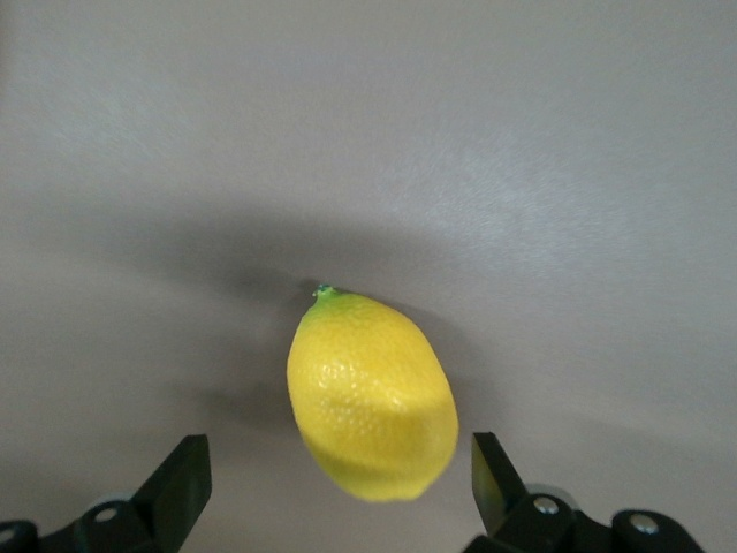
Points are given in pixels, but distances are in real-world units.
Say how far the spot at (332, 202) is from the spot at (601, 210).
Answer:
Approximately 12.3 cm
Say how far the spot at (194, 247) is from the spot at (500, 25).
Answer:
Approximately 17.4 cm
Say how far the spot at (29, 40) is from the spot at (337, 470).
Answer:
Approximately 24.4 cm
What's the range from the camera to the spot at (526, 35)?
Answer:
Approximately 19.5 cm
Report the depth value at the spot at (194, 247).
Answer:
Approximately 21.7 cm
